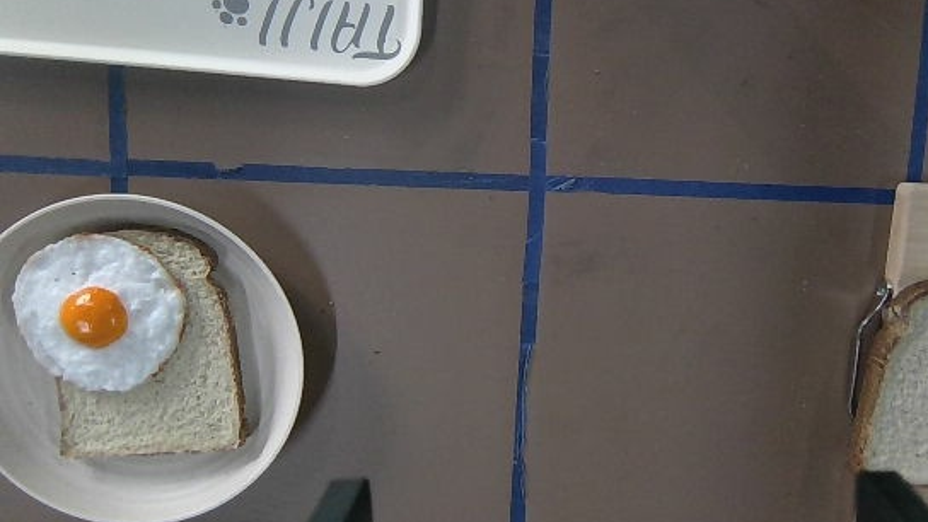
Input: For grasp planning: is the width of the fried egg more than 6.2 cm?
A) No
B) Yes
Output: B
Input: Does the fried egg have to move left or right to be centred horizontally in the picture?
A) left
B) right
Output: B
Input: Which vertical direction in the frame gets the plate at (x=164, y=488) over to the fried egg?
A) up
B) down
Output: A
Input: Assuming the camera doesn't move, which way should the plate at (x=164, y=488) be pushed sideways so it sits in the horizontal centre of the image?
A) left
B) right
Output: B
